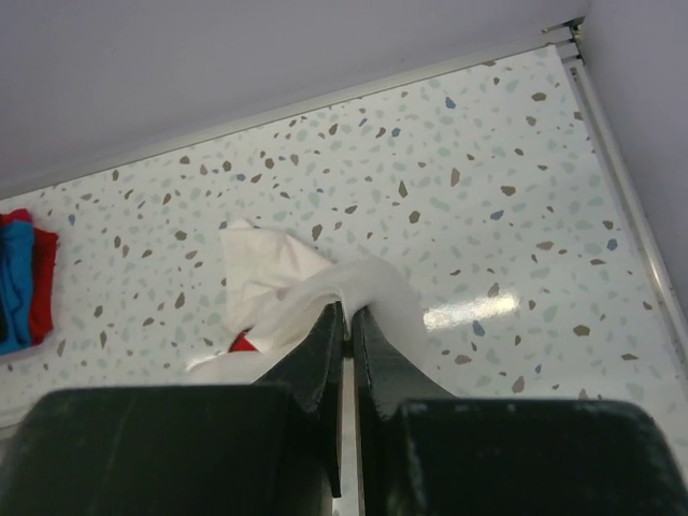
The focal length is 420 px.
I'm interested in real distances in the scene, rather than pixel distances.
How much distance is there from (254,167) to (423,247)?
0.291 meters

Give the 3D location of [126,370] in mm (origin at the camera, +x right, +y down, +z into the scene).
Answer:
(-334, 156, 619)

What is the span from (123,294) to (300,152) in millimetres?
350

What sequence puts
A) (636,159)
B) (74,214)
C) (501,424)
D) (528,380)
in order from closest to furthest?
(501,424)
(528,380)
(636,159)
(74,214)

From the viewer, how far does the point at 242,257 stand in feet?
2.050

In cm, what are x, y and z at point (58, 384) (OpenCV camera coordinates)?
(-44.6, 18.2, 63.4)

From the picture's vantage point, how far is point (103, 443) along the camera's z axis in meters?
0.031

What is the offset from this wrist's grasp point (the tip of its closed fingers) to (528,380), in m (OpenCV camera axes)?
(0.217, 0.123, 0.366)

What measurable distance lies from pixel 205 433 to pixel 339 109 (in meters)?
0.670

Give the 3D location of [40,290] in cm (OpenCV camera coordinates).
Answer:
(-48.5, 4.1, 64.9)

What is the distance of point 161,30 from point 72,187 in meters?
0.357

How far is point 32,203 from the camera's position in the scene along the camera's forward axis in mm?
723

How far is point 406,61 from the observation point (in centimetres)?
63.4

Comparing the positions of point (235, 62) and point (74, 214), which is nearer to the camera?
point (235, 62)

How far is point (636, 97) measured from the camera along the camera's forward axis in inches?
21.17

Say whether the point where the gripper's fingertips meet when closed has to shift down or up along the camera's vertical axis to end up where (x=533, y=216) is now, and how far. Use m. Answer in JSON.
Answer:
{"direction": "up", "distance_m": 0.082}

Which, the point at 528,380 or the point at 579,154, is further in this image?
the point at 579,154

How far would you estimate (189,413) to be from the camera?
33mm

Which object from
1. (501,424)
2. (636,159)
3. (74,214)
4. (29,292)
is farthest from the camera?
(74,214)

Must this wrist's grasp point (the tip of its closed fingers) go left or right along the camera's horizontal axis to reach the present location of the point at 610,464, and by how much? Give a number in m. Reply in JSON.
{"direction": "right", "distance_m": 0.020}

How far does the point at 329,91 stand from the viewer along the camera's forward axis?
65.9 cm

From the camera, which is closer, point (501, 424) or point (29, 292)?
point (501, 424)

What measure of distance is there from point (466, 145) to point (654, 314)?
1.052 ft

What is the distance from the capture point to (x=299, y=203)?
24.70 inches

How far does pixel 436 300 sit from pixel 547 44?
418 millimetres

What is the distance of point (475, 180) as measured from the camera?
1.920 ft

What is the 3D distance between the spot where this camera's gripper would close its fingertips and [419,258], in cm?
43.6
